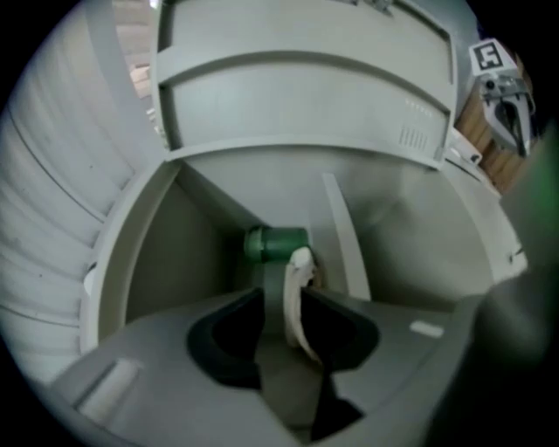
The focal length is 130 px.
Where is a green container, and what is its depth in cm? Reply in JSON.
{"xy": [274, 243], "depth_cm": 29.2}
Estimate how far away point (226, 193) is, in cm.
22.3
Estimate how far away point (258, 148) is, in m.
0.155
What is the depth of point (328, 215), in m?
0.158
